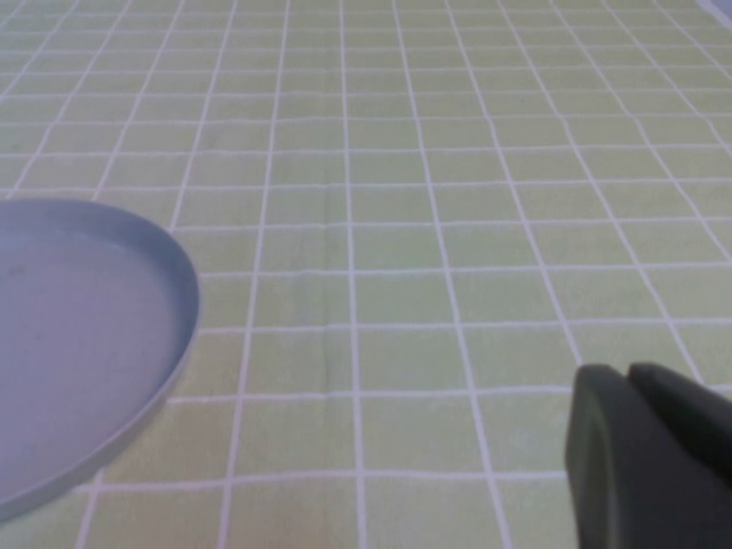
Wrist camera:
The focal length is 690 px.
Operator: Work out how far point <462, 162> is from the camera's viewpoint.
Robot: 44.7 cm
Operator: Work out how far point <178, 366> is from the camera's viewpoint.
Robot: 29.7 cm
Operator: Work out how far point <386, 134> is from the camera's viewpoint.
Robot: 47.4 cm
